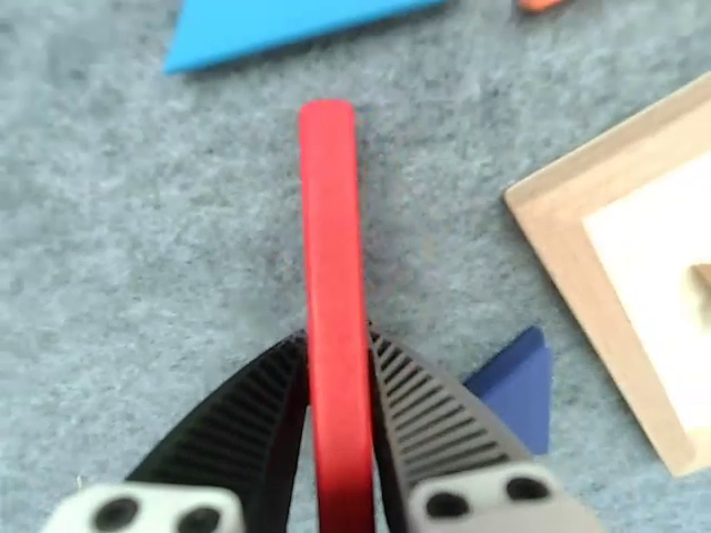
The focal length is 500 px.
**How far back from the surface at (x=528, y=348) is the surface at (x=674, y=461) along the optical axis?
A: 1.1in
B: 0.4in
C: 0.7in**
A: 1.1in

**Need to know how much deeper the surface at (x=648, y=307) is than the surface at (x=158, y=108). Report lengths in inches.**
1.2in

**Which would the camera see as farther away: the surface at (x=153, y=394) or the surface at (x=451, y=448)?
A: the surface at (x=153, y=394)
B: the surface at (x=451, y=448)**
A: the surface at (x=153, y=394)

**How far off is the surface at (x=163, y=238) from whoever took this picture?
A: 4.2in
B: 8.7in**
A: 4.2in

